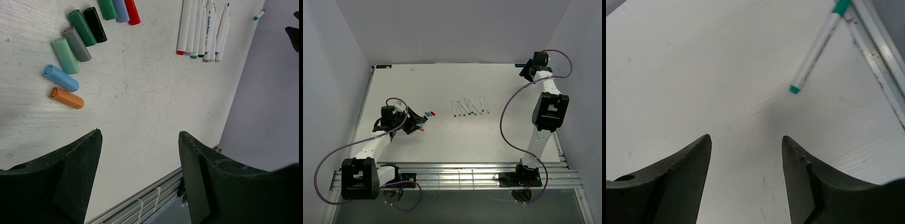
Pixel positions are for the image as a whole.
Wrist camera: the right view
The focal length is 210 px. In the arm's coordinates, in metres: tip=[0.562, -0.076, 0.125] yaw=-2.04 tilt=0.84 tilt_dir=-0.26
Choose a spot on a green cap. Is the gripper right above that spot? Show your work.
Green cap: pixel (844, 1)
Where the gripper would land: (770, 125)
Error right in the picture ≈ 0.078 m
Error up in the picture ≈ 0.134 m
Picture right, in the arm's axes = (cos(yaw), sin(yaw)) = (cos(-2.04), sin(-2.04)) = (-0.452, -0.892)
Picture up, in the arm's axes = (-sin(yaw), cos(yaw)) = (0.892, -0.452)
Move = error right × picture right + error up × picture up = 0.078 × (-0.452, -0.892) + 0.134 × (0.892, -0.452) = (0.084, -0.130) m
Goal = tip + move = (0.562, -0.076) + (0.084, -0.130) = (0.646, -0.206) m
Distance to move = √(0.084² + (-0.130)²) = 0.155 m
Lined up (within 0.02 m)? 0.155 ≥ 0.02, so no
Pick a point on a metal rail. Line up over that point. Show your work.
Metal rail: pixel (885, 65)
Where the gripper would land: (770, 125)
Error right in the picture ≈ 0.124 m
Error up in the picture ≈ 0.068 m
Picture right, in the arm's axes = (cos(yaw), sin(yaw)) = (cos(-2.04), sin(-2.04)) = (-0.452, -0.892)
Picture up, in the arm's axes = (-sin(yaw), cos(yaw)) = (0.892, -0.452)
Move = error right × picture right + error up × picture up = 0.124 × (-0.452, -0.892) + 0.068 × (0.892, -0.452) = (0.005, -0.141) m
Goal = tip + move = (0.562, -0.076) + (0.005, -0.141) = (0.567, -0.217) m
Distance to move = √(0.005² + (-0.141)²) = 0.141 m
Lined up to begin with (within 0.02 m)? 0.141 ≥ 0.02, so no
